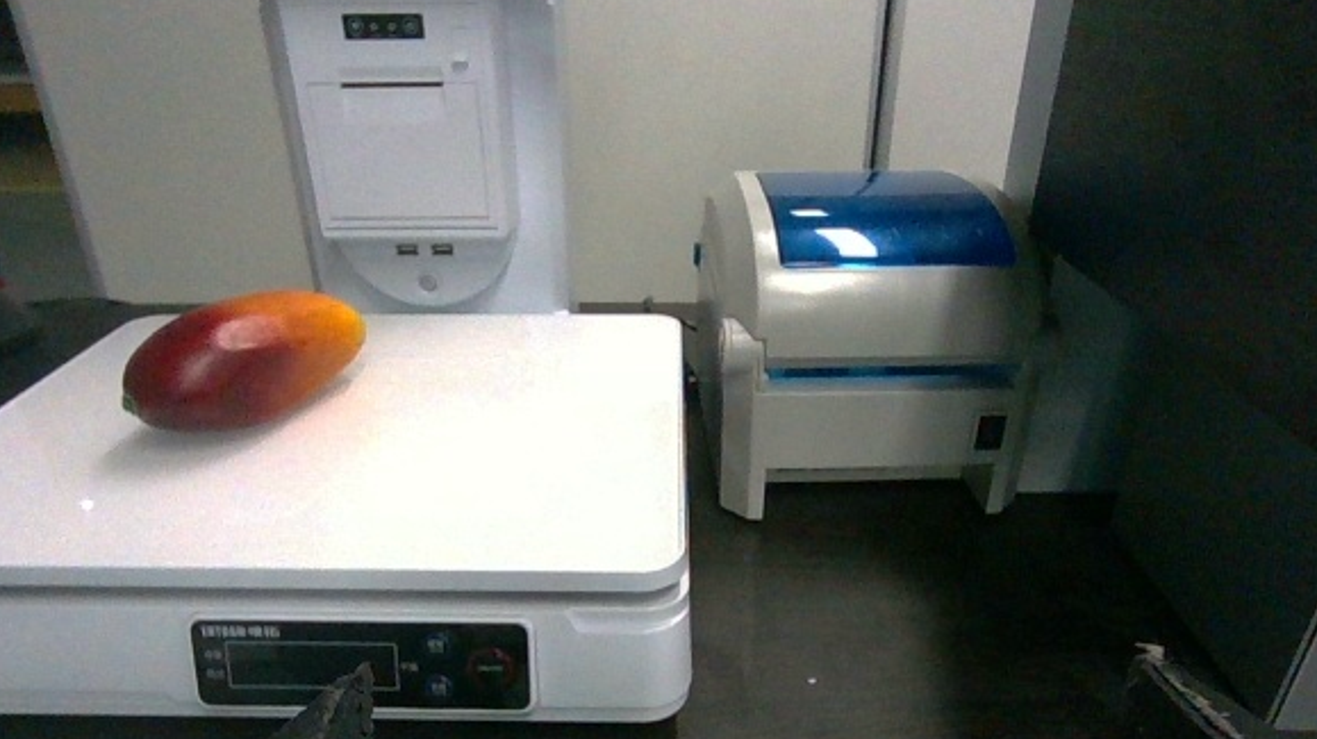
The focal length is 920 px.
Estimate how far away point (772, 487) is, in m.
0.57
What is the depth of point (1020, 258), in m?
0.48
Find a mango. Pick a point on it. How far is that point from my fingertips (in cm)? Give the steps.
Where the fingertips would meet: pixel (729, 697), depth ~ 10.1 cm
Mango: pixel (239, 358), depth ~ 41.3 cm
Ahead = object depth - fingertip depth = 41.3 - 10.1 = 31.2 cm
Right of the fingertips ~ -19.2 cm
Down from the fingertips ~ -8.2 cm
Straight-line distance = sqrt(ahead**2 + right**2 + down**2) = sqrt(31.2**2 + (-19.2)**2 + (-8.2)**2) = 37.5 cm
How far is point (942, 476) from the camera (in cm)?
55.8
